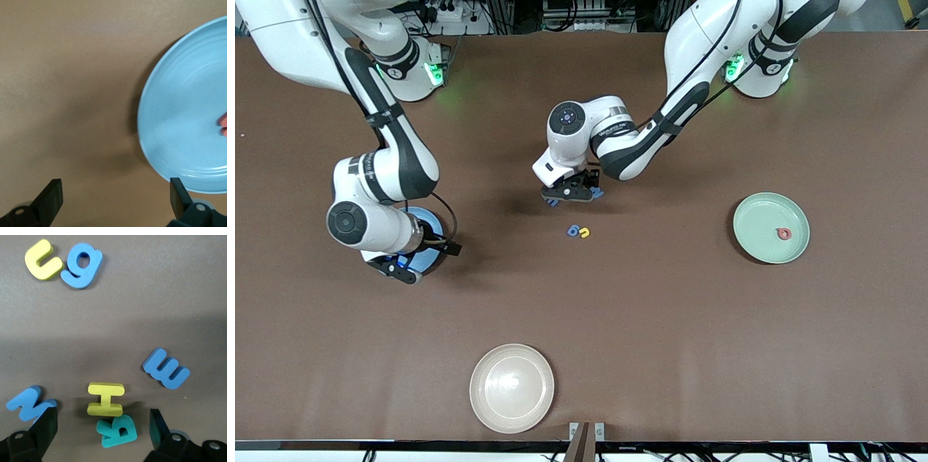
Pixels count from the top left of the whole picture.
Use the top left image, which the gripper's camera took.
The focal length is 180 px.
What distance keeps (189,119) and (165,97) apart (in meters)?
0.04

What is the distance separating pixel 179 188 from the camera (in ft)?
0.41

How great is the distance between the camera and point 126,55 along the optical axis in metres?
0.19

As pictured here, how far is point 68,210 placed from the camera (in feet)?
0.87

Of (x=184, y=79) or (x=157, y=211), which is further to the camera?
(x=157, y=211)

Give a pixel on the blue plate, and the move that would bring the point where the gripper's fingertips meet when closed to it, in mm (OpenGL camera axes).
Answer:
(212, 101), offset (108, 74, -31)

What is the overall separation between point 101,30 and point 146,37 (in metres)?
0.04

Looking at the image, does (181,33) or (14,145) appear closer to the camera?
(181,33)

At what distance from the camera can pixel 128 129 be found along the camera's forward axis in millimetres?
217

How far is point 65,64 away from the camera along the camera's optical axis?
0.20 meters

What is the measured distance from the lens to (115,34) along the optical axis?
0.18 meters

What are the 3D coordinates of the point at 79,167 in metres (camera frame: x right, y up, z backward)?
(-0.043, -0.069, -0.239)

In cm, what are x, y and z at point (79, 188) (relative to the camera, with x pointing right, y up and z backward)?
(-4.6, -10.1, -25.1)

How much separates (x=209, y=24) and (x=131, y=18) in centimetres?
7.2

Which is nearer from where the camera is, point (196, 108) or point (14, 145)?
point (196, 108)

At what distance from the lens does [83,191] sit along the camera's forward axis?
25.3cm

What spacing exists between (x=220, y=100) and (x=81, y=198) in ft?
0.72

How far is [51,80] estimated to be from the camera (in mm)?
202
